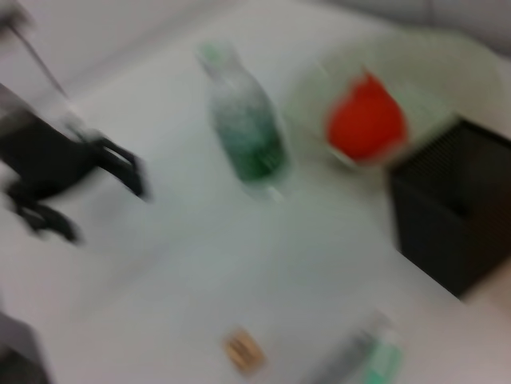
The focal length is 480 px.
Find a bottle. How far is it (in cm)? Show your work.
Location: (242, 116)
Endpoints: (211, 118), (269, 101)
Span in the image = sqrt((269 - 211)^2 + (118 - 101)^2) = 60 px
Actual span ≈ 5.8 cm
Distance = focal length * actual span / span in the image = 480 * 5.8 / 60 = 46.4 cm
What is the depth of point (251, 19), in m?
0.827
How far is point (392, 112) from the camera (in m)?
0.471
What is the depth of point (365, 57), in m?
0.568
